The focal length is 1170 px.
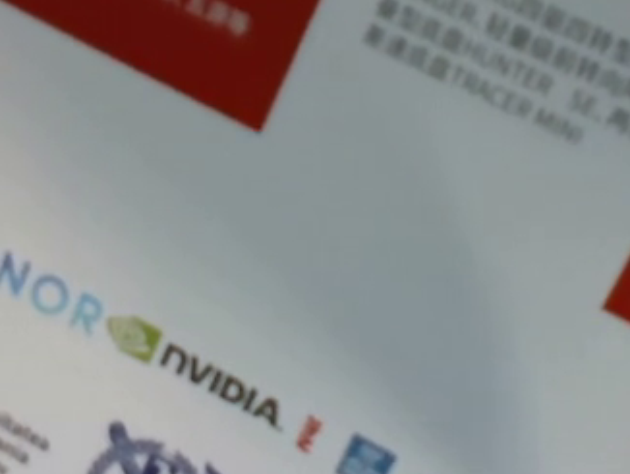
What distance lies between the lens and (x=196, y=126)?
15.0 cm

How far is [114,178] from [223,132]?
0.02 meters

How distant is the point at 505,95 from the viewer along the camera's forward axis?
138 millimetres

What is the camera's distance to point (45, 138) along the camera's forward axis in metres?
0.16

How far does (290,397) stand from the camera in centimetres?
14.9

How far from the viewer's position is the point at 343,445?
0.15 meters

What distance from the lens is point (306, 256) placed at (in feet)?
0.48

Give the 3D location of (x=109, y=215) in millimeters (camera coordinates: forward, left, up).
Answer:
(155, 27, 3)

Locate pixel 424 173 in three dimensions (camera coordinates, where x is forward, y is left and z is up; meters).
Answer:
(0.141, -0.013, 0.008)

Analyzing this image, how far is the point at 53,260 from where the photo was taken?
15.8cm

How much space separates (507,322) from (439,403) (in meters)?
0.01

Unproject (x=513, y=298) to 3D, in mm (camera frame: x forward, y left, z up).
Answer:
(139, -24, -7)

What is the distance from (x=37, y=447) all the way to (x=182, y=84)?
5.3 cm

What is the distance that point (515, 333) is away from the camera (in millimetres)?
139

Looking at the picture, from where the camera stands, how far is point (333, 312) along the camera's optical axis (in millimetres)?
146

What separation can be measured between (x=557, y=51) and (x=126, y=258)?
6.1 centimetres
